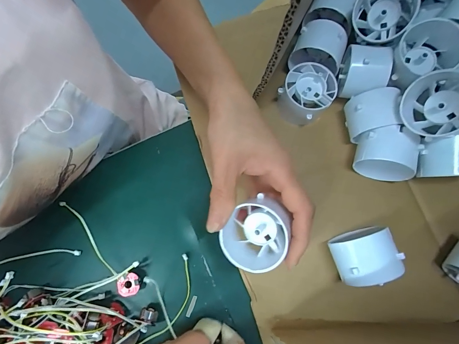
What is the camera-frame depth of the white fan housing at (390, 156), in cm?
24.5
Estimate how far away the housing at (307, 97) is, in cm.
26.4
